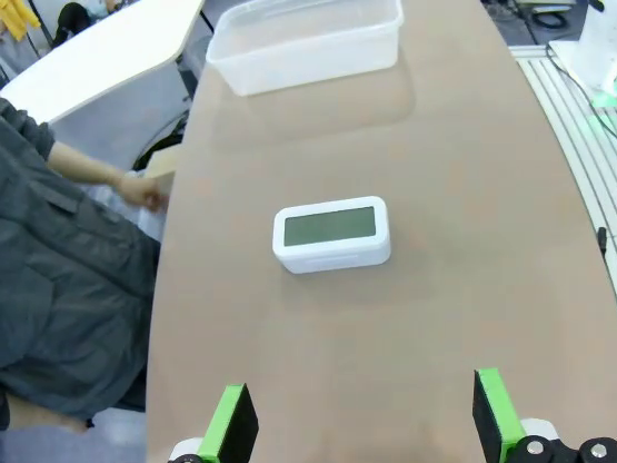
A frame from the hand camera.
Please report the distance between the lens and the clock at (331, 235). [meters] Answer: Depth: 0.46 m.
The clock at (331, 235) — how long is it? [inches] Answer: I'd say 5 in.
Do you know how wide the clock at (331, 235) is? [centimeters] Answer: It measures about 8 cm.
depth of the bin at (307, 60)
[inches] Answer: Around 23 in.
